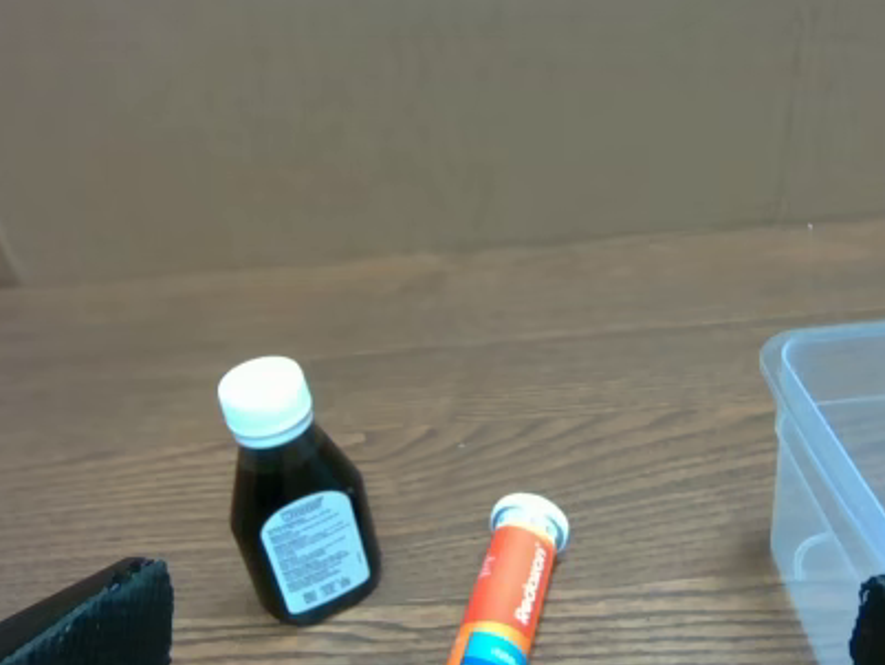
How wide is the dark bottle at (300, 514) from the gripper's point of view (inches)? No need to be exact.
roughly 2 in
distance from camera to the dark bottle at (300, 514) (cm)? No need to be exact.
The dark bottle at (300, 514) sits about 27 cm away.
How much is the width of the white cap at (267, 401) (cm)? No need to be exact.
It measures about 3 cm.
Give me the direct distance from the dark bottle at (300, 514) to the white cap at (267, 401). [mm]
~46 mm
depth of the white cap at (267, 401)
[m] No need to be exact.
Looks like 0.25 m.
